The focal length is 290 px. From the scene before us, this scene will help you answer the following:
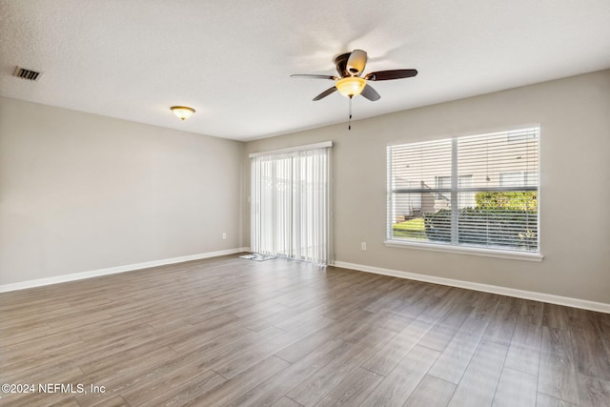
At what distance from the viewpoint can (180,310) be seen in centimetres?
324

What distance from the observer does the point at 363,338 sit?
2.56 m

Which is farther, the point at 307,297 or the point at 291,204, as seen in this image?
the point at 291,204

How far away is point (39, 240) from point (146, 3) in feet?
13.0

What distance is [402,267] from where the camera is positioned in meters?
4.58

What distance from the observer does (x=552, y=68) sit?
3.12 meters

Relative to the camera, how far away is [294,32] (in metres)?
2.47

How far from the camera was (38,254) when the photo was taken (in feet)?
13.8

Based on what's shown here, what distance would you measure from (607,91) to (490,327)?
9.42 ft

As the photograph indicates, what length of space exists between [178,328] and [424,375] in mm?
2192

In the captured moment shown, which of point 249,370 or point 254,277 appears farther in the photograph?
point 254,277

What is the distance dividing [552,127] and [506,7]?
201 centimetres

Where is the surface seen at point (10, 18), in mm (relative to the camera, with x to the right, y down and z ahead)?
(-2291, -1440, 2248)

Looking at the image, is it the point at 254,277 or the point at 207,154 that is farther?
the point at 207,154

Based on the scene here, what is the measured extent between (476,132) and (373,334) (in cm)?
306

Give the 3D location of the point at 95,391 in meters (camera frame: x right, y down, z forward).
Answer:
(-1.35, 1.21, 1.87)

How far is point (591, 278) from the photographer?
322cm

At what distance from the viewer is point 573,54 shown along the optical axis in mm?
2836

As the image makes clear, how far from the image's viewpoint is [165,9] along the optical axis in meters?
2.18

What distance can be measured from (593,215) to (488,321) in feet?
5.69

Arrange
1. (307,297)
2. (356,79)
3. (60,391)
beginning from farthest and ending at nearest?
(307,297) → (356,79) → (60,391)

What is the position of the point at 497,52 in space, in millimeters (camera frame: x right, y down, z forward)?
(1865, -1463, 2803)

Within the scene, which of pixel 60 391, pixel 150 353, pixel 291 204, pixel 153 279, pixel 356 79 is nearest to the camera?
pixel 60 391
